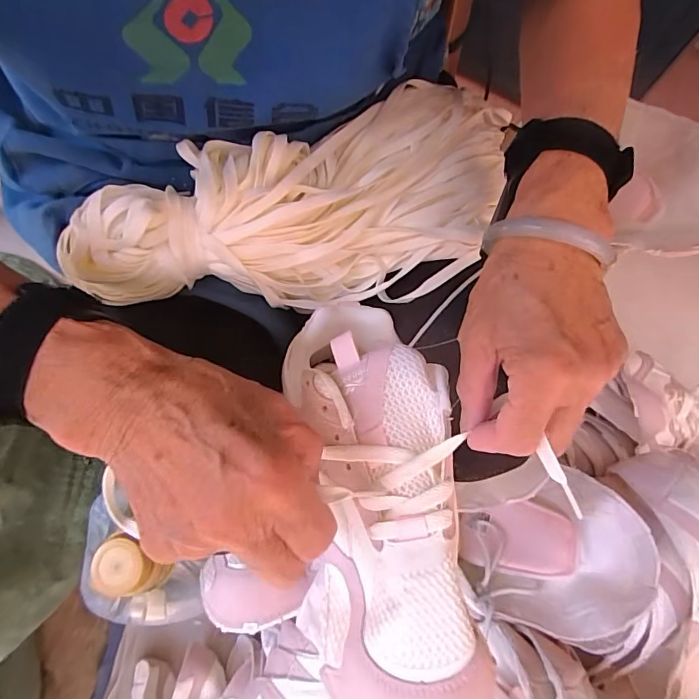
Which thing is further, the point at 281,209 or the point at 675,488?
the point at 675,488

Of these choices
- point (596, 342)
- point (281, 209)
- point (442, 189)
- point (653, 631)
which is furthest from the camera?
point (653, 631)

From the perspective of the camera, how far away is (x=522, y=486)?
519 mm

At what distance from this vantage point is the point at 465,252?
339mm

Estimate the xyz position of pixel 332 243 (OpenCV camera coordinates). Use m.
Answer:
(-0.011, -0.076, 0.320)

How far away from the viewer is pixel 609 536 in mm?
454

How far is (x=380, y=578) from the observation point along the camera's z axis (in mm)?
250

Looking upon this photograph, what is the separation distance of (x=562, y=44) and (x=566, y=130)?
0.188 feet

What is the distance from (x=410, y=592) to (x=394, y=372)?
110 mm

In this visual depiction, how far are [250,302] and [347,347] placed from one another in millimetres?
100

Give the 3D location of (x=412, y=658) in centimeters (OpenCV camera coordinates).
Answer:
(2.9, 13.5, 22.1)

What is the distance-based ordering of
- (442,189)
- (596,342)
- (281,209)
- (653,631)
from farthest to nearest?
(653,631) > (442,189) > (281,209) > (596,342)

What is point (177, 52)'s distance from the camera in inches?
9.34

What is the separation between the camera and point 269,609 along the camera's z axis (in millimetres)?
342

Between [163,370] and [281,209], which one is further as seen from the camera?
[281,209]

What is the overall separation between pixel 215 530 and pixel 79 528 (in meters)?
0.433

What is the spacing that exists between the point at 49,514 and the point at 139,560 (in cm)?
22.3

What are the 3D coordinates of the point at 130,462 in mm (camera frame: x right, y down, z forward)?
(-92, 46, 208)

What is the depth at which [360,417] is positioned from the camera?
271 mm

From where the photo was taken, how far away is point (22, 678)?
0.653 metres

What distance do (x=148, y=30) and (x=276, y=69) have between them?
2.80 inches

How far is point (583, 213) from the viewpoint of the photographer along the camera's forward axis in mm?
224

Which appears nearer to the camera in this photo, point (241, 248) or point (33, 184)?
point (241, 248)
